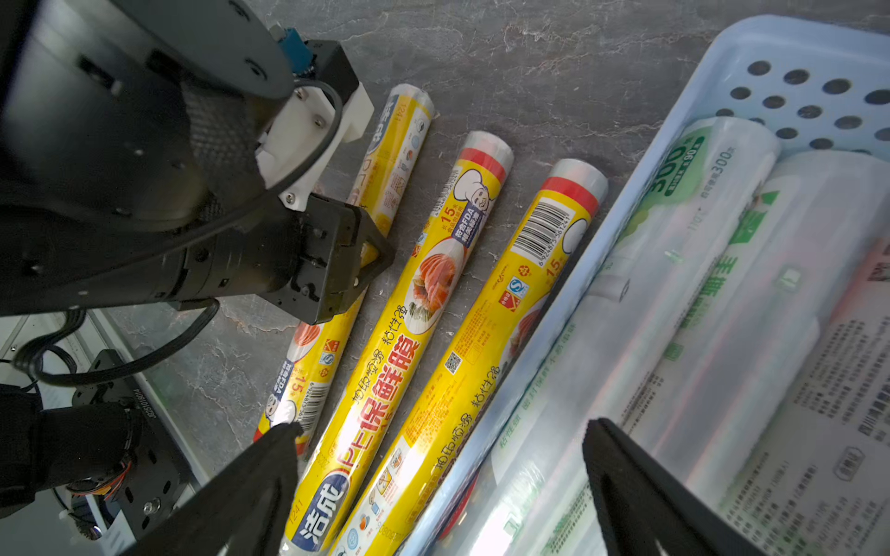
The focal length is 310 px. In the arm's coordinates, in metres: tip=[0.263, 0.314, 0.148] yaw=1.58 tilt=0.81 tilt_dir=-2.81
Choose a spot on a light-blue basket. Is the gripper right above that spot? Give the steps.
Light-blue basket: pixel (792, 74)
Where the gripper would land: (478, 420)
Gap right in the picture ≈ 0.154 m
Gap up in the picture ≈ 0.148 m
Picture right, in the arm's axes = (cos(yaw), sin(yaw)) = (cos(1.58), sin(1.58)) = (-0.009, 1.000)
Picture up, in the arm's axes = (-sin(yaw), cos(yaw)) = (-1.000, -0.009)
Move = gap right * picture right + gap up * picture up = 0.154 * (-0.009, 1.000) + 0.148 * (-1.000, -0.009) = (-0.149, 0.153) m
New position = tip + move = (0.263, 0.314) + (-0.149, 0.153) = (0.114, 0.467) m
Distance to move = sqrt((-0.149)^2 + 0.153^2) = 0.214 m
Lined up (within 0.02 m)? 0.214 >= 0.02, so no
